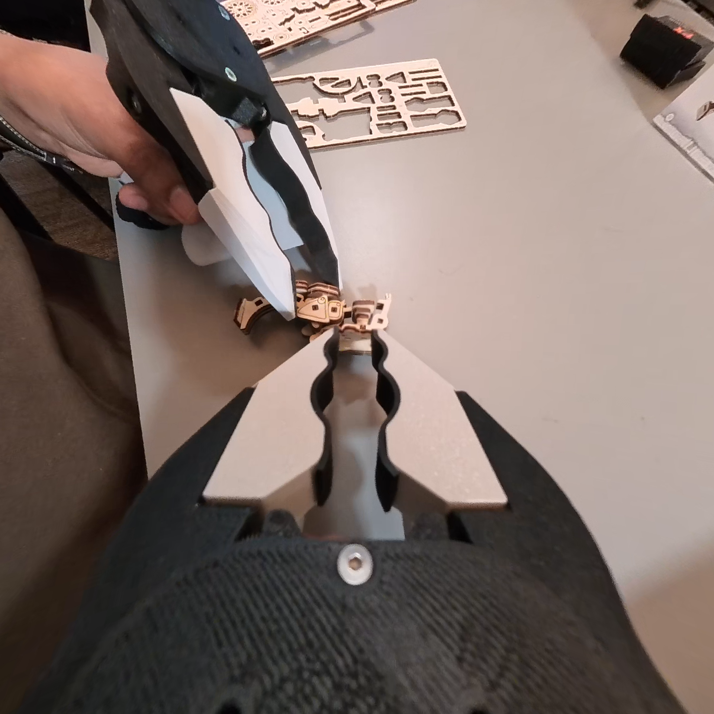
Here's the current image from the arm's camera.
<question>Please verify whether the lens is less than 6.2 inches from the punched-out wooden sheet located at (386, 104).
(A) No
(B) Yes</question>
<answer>(A)</answer>
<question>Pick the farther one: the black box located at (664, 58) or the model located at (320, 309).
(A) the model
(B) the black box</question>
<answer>(B)</answer>
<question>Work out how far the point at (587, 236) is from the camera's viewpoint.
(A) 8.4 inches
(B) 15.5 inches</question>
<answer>(A)</answer>
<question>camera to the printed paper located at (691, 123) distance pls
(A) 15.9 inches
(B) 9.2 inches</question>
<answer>(B)</answer>
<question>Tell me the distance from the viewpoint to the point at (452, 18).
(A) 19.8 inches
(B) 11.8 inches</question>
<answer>(B)</answer>
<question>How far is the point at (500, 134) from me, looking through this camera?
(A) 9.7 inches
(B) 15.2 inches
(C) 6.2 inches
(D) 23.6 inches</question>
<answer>(A)</answer>
